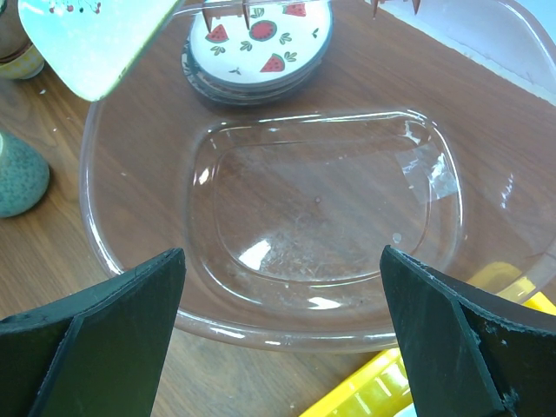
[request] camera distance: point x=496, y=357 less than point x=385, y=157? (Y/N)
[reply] Y
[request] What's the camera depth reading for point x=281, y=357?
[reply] Estimated at 36.0 centimetres.
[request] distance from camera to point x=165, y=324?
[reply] 12.6 centimetres, roughly.
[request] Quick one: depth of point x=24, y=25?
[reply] It's about 26.7 centimetres away.
